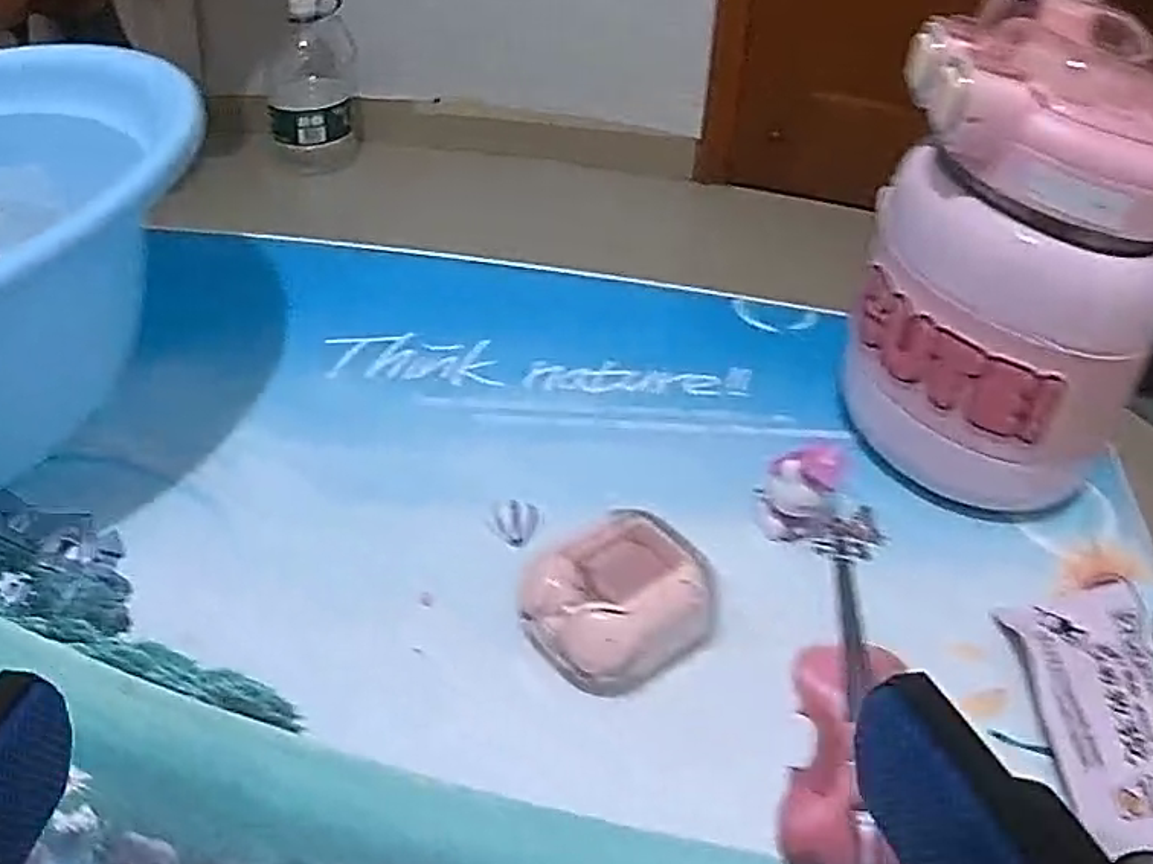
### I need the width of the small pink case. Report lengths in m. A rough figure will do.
approximately 0.05 m

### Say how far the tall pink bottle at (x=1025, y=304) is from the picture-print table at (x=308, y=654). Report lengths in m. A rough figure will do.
approximately 0.22 m

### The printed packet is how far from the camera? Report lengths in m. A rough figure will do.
approximately 0.19 m

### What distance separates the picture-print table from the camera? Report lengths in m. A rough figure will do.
approximately 0.23 m

